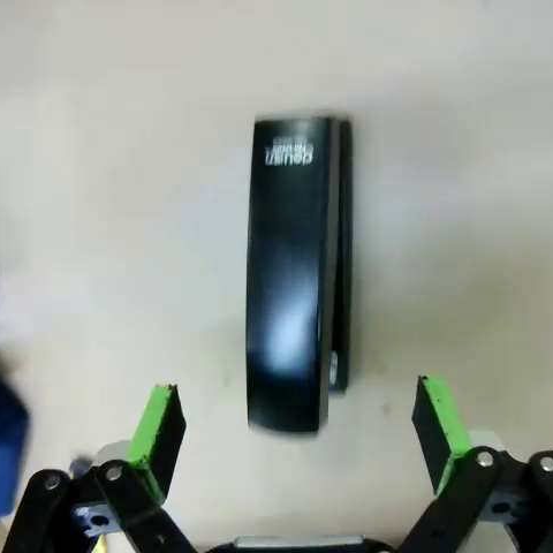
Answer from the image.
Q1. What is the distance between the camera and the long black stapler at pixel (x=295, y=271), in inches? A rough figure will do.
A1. 5 inches

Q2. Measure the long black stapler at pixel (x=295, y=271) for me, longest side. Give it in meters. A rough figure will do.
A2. 0.11 meters

